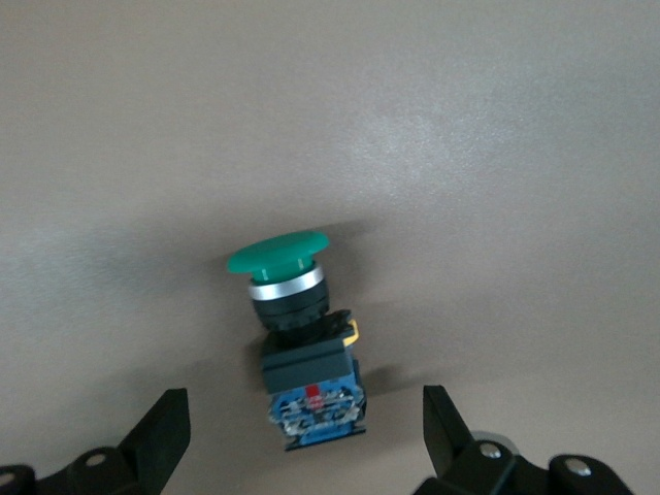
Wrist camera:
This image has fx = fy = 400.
Compute the lateral displacement of the green cap from the center of the fingertips. -> For the green cap: 8 mm to the left.
